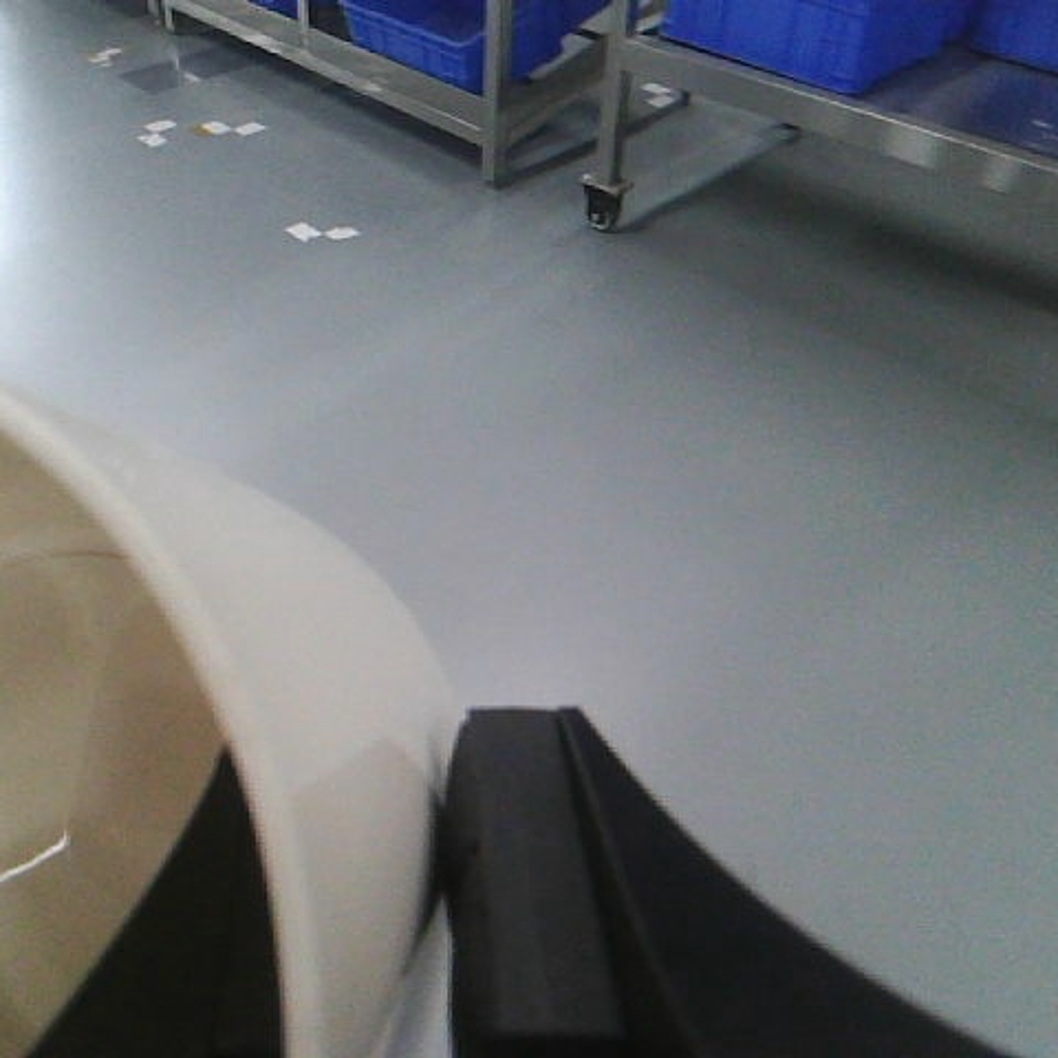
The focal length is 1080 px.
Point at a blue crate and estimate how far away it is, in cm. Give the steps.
Position in the image: (838, 45)
Edges: (699, 47), (940, 47)
Size in the image = 940 - 699 = 241 px
True size ≈ 39.3 cm
Distance from the camera = focal length × true size / size in the image = 1080 × 39.3 / 241 = 176.1 cm
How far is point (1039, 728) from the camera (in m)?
1.278
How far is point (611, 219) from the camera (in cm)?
213.1
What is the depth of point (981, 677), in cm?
133.3
